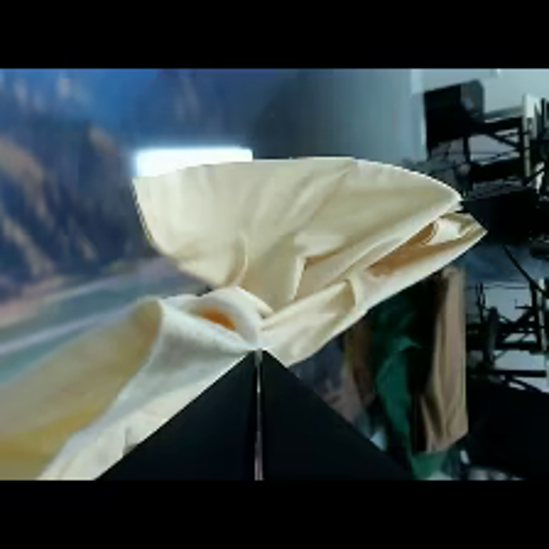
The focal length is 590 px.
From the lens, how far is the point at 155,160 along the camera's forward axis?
0.53m

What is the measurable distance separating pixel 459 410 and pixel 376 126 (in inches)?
20.55

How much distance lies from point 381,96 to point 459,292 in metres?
0.36

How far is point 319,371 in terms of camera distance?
2.669ft

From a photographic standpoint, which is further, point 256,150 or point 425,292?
point 425,292

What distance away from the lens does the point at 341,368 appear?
86.3 centimetres

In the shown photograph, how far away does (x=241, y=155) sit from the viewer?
642 mm

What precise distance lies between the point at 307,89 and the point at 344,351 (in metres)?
0.37

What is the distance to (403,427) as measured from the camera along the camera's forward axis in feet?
3.17

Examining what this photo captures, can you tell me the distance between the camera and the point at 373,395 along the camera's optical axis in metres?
0.94

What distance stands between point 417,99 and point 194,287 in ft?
2.65

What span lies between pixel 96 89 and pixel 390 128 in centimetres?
68.0

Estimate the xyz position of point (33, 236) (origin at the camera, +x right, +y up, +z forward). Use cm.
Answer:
(-16.0, 3.4, 42.2)

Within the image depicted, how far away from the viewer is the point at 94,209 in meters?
0.47

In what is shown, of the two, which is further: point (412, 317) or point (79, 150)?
point (412, 317)

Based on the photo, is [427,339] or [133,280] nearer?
[133,280]

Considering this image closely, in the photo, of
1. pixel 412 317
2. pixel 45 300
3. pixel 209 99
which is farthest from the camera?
pixel 412 317

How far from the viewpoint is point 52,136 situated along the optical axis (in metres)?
0.44

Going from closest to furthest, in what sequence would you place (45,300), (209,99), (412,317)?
1. (45,300)
2. (209,99)
3. (412,317)

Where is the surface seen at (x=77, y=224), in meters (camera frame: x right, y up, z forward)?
(-0.138, 0.046, 0.456)

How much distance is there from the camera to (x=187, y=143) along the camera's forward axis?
0.57 metres

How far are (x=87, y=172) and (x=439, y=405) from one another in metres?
0.75

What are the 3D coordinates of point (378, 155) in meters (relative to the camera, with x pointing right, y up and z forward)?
(0.203, 0.213, 0.976)
